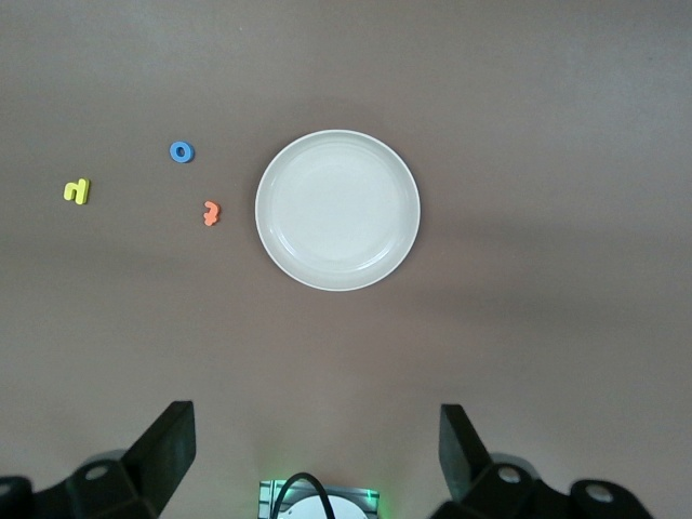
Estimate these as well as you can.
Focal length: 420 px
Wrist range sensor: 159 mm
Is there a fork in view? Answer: No, there isn't.
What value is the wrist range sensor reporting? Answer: The wrist range sensor reads 159 mm.
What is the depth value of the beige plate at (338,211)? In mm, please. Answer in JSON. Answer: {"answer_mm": 525}
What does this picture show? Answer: A plain surface with an empty white plate and three small colourful letter- or number-shaped pieces, with dark gripper parts and a cable at the bottom edge.
